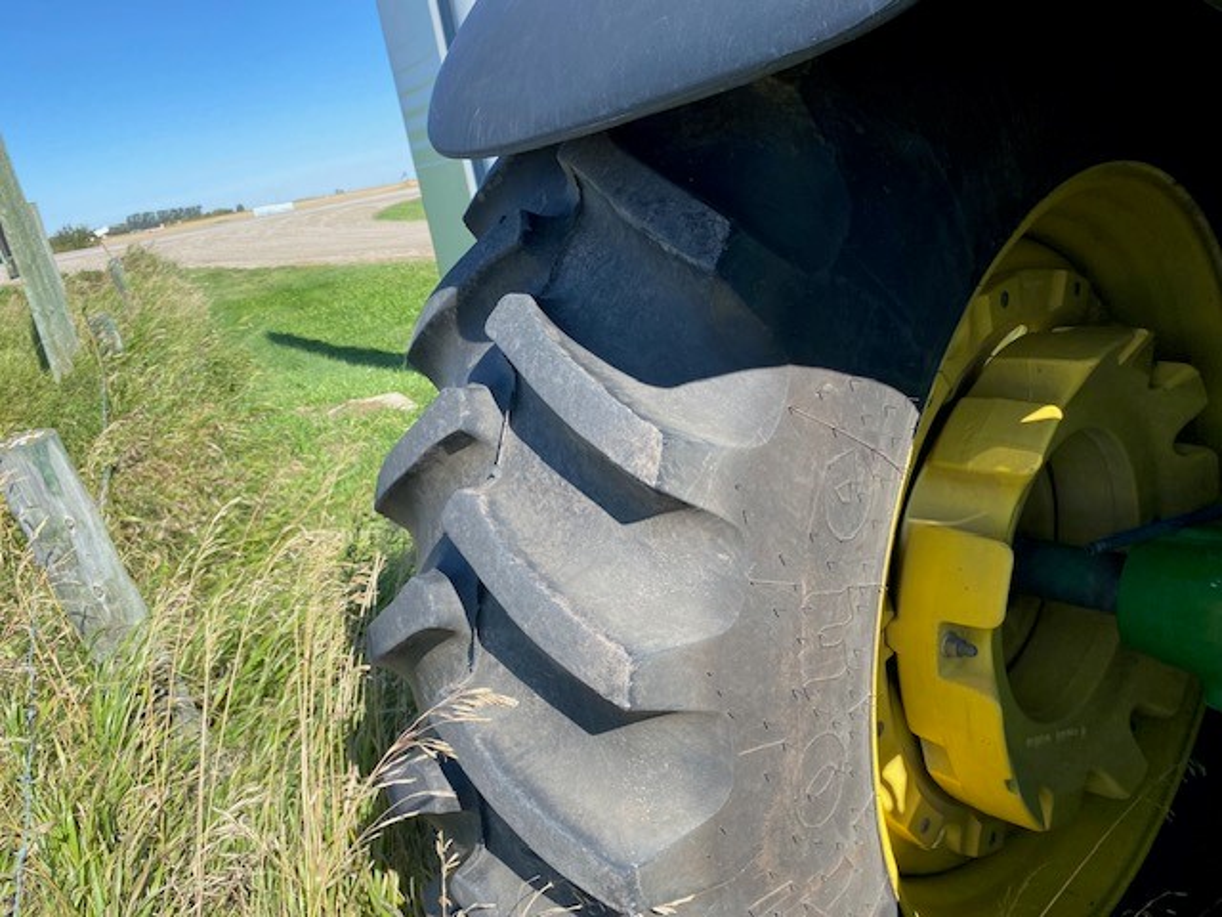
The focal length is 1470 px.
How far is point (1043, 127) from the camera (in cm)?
167.0
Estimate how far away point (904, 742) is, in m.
1.732
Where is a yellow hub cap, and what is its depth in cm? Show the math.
Position in the image: (959, 568)
Edges: (993, 812), (1085, 327)
Span in the image = √((1085 − 993)² + (812 − 327)²) = 494 px
Real span ≈ 58.0 cm
Depth = focal length × real span / span in the image = 1470 × 58.0 / 494 = 172.6 cm
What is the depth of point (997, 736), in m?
1.706
